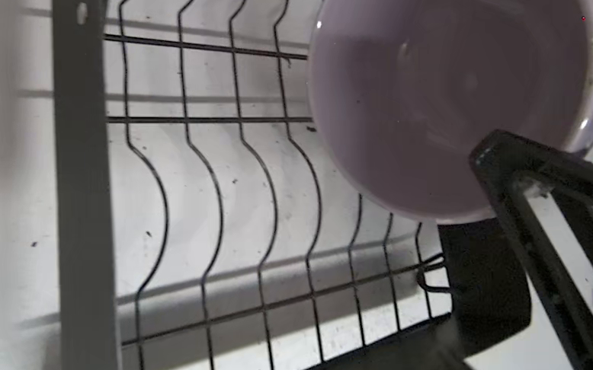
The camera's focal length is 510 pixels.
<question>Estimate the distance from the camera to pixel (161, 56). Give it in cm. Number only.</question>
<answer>26.2</answer>
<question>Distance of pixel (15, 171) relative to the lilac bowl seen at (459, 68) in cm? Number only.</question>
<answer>20.4</answer>
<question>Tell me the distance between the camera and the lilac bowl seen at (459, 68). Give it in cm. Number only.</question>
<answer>25.0</answer>
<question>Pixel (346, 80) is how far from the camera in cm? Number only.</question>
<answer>25.3</answer>
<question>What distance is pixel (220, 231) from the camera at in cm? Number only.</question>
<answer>27.9</answer>
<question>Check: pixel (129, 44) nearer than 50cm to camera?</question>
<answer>yep</answer>
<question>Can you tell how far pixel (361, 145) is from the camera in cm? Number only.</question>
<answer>25.1</answer>
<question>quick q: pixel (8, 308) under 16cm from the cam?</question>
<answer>nope</answer>
